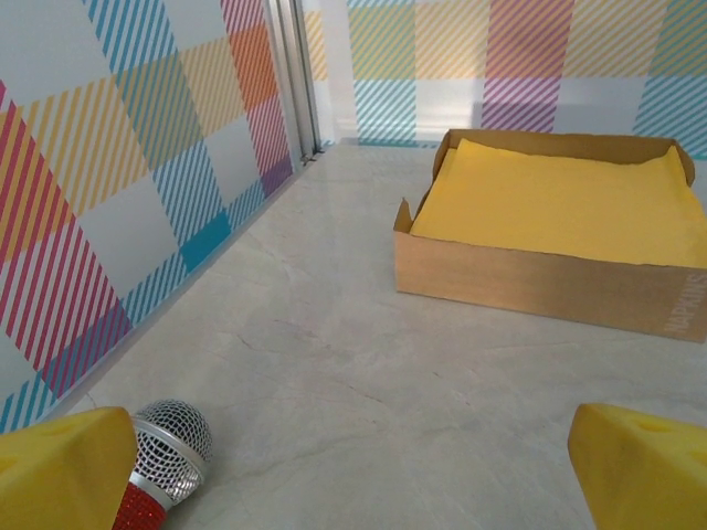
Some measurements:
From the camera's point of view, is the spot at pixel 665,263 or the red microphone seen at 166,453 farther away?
The spot at pixel 665,263.
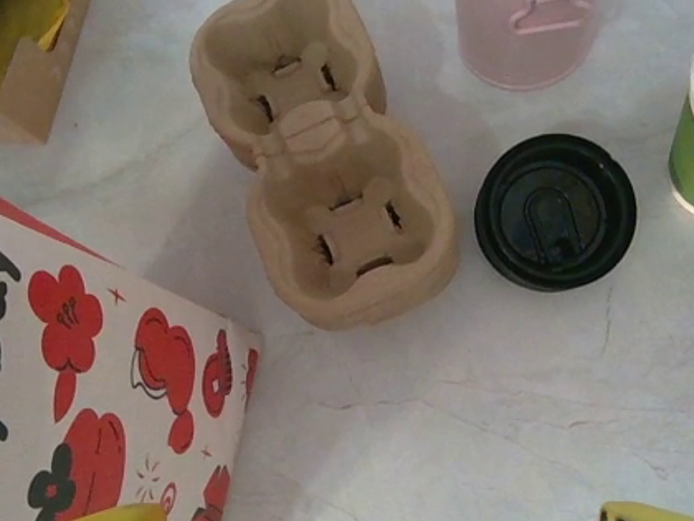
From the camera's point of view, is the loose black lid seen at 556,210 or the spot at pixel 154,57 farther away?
The spot at pixel 154,57.
